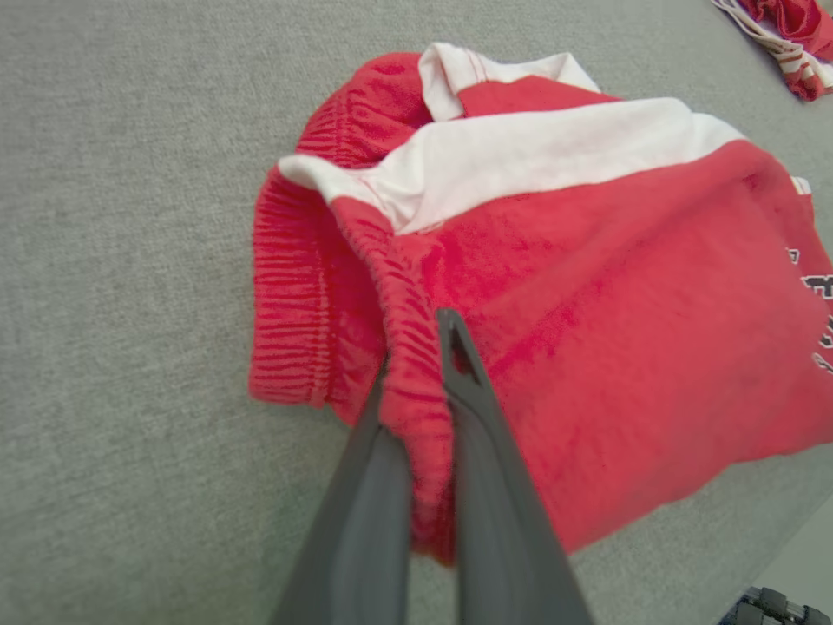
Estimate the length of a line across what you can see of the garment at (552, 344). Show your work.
True size ≈ 15.3 cm
Edges: (428, 48), (628, 522)
Size in pixels = √((628 − 428)² + (522 − 48)²) = 514 px
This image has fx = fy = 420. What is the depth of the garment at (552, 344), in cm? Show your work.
Depth = focal length × true size ÷ size in pixels = 420 × 15.3 ÷ 514 = 12.5 cm
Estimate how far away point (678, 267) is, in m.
0.127
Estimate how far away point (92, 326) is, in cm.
10.8
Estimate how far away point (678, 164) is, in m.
0.145
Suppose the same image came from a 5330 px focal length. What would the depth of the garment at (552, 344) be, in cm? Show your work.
Depth = focal length × true size ÷ size in pixels = 5330 × 15.3 ÷ 514 = 158.7 cm
